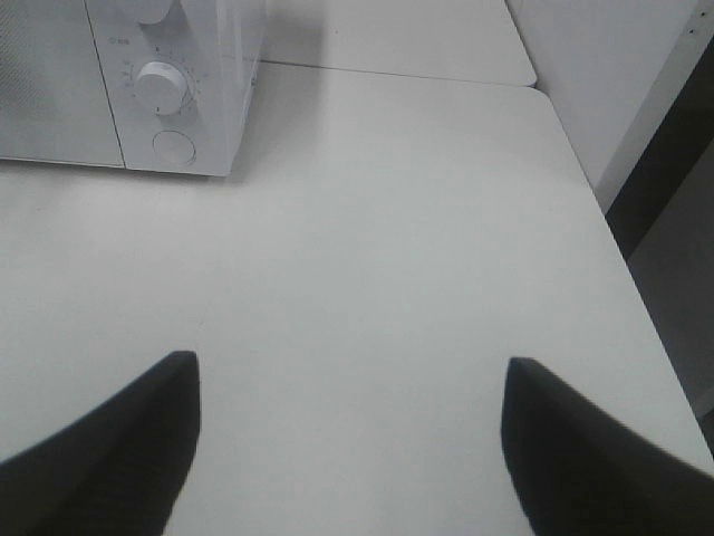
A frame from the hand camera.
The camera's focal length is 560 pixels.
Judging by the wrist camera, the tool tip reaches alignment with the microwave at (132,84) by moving up.
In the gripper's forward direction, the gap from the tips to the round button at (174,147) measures three hundred ninety-two millimetres.
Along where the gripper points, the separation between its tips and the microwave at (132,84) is three hundred sixty-three millimetres.
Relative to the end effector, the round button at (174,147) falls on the left.
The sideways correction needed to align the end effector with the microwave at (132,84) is one hundred seventy-two millimetres to the left.
